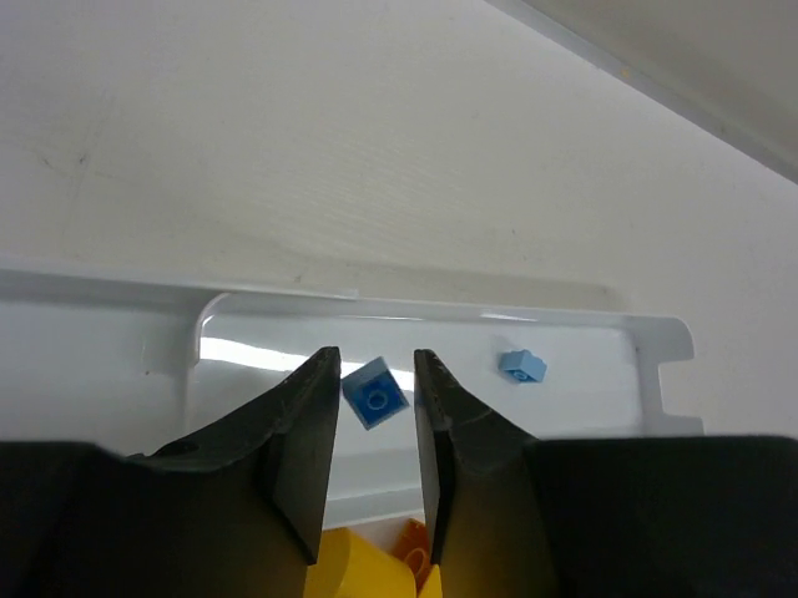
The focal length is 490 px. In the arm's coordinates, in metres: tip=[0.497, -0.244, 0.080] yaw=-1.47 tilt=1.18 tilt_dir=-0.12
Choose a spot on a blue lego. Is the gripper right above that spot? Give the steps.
Blue lego: at (375, 393)
Spot straight below the gripper: (377, 360)
Offset right in the image ≈ 0.000 m
Offset up in the image ≈ -0.010 m
Image right, in the arm's axes = (cos(yaw), sin(yaw)) = (cos(-1.47), sin(-1.47)) = (0.101, -0.995)
Image up, in the arm's axes = (-sin(yaw), cos(yaw)) = (0.995, 0.101)
Move = offset right * image right + offset up * image up = 0.000 * (0.101, -0.995) + (-0.010) * (0.995, 0.101) = (-0.010, -0.001) m
Target = tip + move = (0.497, -0.244) + (-0.010, -0.001) = (0.487, -0.245) m
Length of the move = sqrt((-0.010)^2 + (-0.001)^2) = 0.010 m
Lined up (within 0.02 m)? 0.010 < 0.02, so yes
